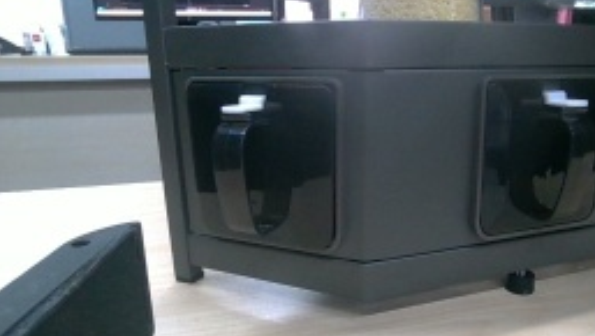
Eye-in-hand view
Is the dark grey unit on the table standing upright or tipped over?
The dark grey unit is standing upright.
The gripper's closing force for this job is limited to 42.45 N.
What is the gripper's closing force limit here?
42.45 N
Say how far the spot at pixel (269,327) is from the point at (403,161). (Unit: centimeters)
It's about 12 centimeters.
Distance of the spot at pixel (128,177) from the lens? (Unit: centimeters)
163 centimeters or so.
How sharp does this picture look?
Slightly soft and grainy
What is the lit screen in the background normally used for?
Displaying computer information
